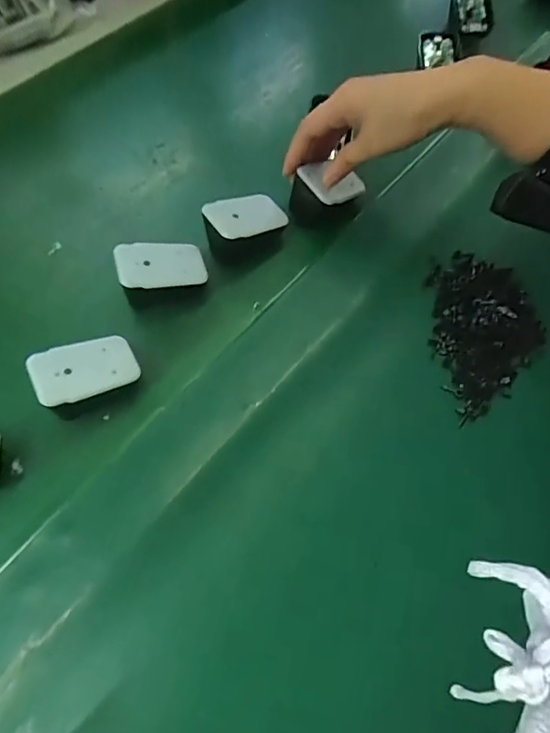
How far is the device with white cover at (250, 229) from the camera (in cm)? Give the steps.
Edge pixels: (207, 238), (288, 218)
Real size ~ 7.4 cm
Apparent size = sqrt((288 - 207)**2 + (238 - 218)**2) = 83 px
Focal length ~ 490 px
Distance from the camera = focal length * real size / apparent size = 490 * 7.4 / 83 = 43.7 cm
